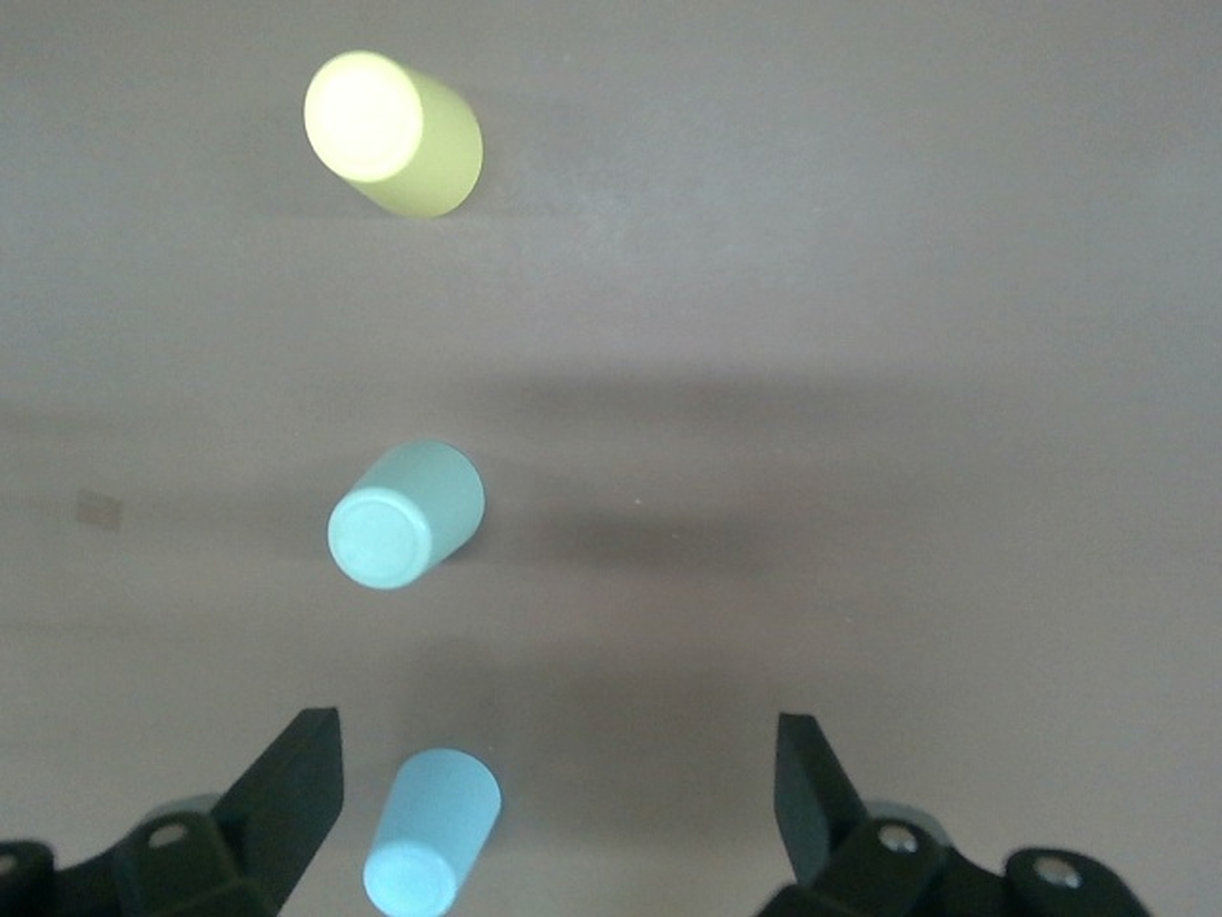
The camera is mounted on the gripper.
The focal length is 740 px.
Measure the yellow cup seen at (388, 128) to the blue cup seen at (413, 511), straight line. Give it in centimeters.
around 18.3 centimeters
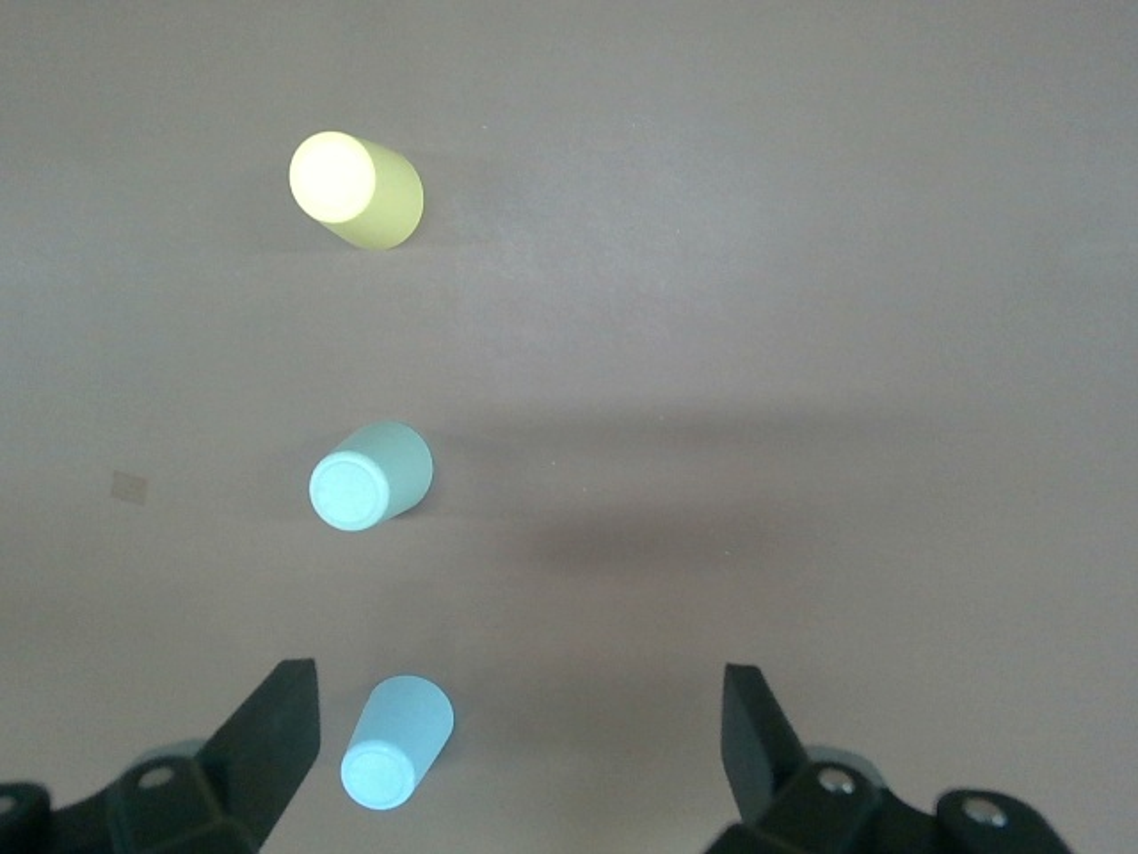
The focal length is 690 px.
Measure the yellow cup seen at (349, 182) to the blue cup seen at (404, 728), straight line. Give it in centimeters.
around 39.5 centimeters
